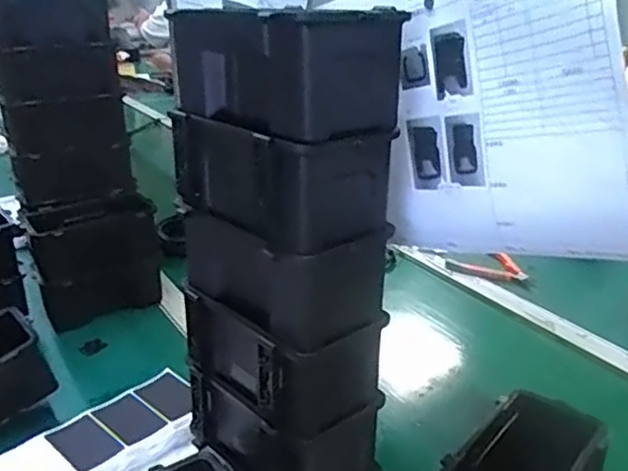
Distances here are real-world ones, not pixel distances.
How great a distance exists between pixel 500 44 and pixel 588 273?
742 mm

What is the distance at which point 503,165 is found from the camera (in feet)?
1.327

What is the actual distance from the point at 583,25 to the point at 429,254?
33.32 inches

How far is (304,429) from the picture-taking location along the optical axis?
0.487 metres

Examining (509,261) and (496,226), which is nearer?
(496,226)

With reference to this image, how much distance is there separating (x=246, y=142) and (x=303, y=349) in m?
0.154

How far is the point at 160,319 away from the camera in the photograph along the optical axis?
0.921 m

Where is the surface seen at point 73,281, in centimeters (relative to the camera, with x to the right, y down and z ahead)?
(-33.5, 6.3, 90.6)

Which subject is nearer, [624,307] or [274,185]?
[274,185]

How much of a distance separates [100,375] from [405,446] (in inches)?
17.00

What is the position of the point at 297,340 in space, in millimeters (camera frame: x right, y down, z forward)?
(-12, 76, 468)

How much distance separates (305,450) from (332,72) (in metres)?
0.282

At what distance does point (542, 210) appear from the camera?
38.9 cm

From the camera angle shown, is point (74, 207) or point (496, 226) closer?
point (496, 226)

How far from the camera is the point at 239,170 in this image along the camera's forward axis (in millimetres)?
462

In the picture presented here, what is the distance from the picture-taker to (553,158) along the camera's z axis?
36.7cm

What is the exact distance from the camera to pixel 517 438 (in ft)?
1.998

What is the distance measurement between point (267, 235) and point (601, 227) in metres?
0.217

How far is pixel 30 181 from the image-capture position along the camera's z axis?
0.979 metres

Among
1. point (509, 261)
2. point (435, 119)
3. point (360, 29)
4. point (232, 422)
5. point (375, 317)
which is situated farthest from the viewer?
point (509, 261)

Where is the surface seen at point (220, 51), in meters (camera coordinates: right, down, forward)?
(-0.068, -0.134, 0.465)

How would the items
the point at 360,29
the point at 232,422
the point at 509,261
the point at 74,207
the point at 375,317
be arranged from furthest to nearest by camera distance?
the point at 509,261
the point at 74,207
the point at 232,422
the point at 375,317
the point at 360,29

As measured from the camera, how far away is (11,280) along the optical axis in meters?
0.911
